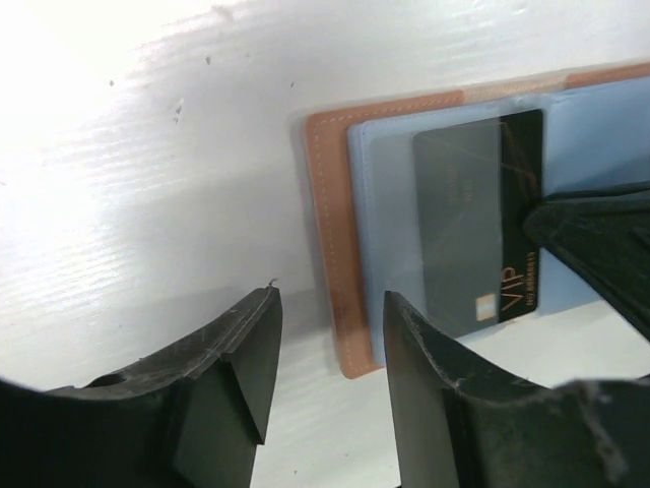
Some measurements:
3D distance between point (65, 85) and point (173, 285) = 7 cm
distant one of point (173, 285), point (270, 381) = Point (173, 285)
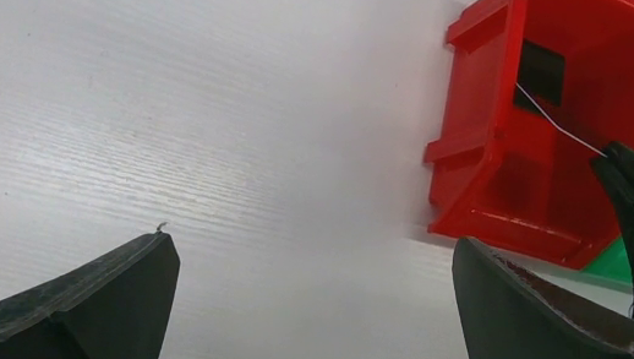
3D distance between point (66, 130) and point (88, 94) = 2 cm
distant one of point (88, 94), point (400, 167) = Point (400, 167)
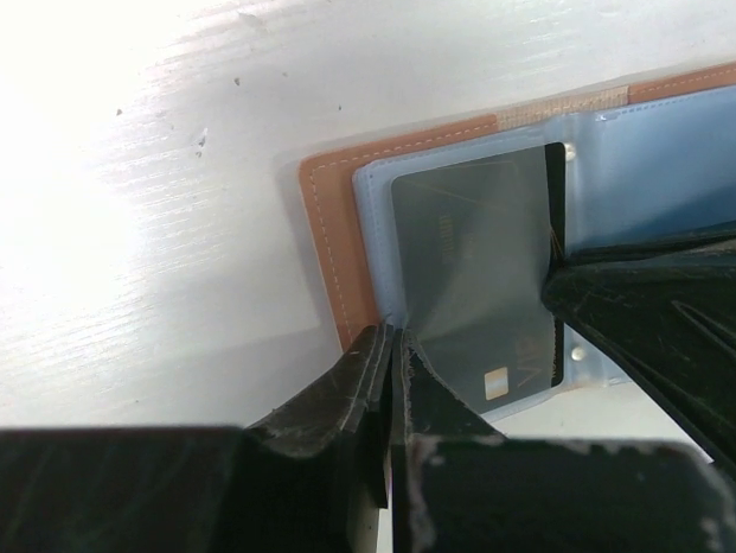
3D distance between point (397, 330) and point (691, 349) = 8 cm
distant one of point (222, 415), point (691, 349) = Point (222, 415)
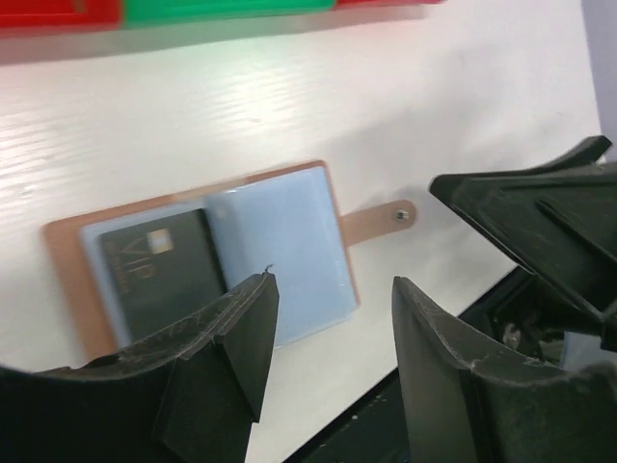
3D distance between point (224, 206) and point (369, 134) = 13 cm
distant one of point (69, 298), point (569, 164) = Point (569, 164)
